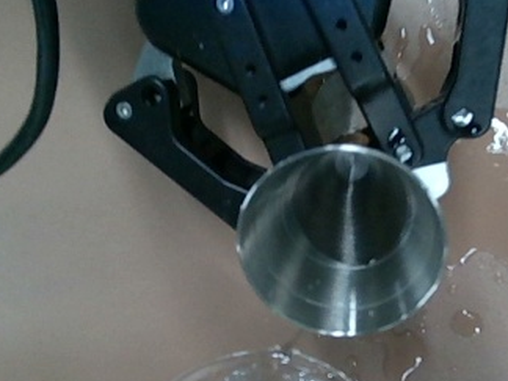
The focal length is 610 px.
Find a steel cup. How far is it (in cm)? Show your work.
Pixel: (342, 240)
Endpoints: (237, 240), (446, 240)
Apparent span = 446 - 237 = 209 px
True span ~ 4.9 cm
Distance from the camera = focal length * true span / apparent span = 610 * 4.9 / 209 = 14.3 cm
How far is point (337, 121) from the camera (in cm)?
16.6
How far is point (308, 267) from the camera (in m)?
0.157
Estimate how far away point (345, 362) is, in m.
0.270
